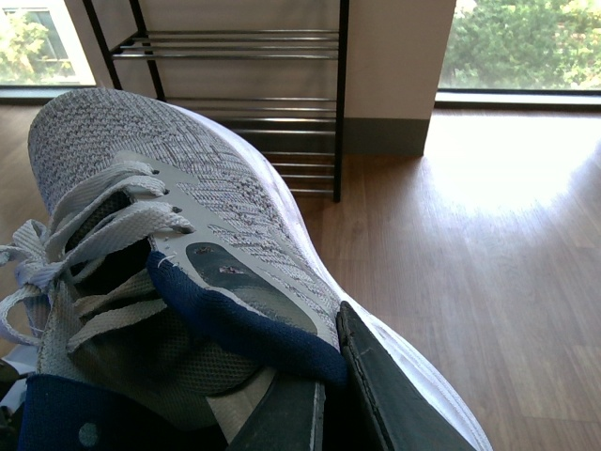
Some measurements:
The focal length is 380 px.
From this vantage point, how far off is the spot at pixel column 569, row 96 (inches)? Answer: 54.2 in
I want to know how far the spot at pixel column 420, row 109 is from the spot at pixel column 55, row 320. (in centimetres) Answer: 109.2 cm
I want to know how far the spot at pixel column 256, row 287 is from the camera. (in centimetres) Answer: 8.5 cm
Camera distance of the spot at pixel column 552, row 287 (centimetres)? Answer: 76.3 cm
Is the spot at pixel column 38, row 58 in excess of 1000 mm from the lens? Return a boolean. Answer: true
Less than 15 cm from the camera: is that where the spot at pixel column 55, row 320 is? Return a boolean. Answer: true
